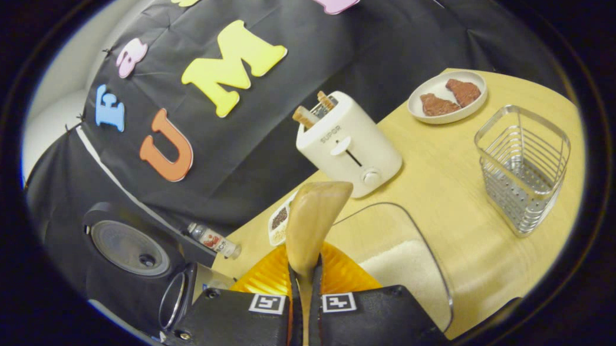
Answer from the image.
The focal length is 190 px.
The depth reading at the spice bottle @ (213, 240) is 479 mm.
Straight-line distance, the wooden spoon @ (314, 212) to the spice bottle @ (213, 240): 519 mm.
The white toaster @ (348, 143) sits 267 mm from the camera.
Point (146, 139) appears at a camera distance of 601 mm.
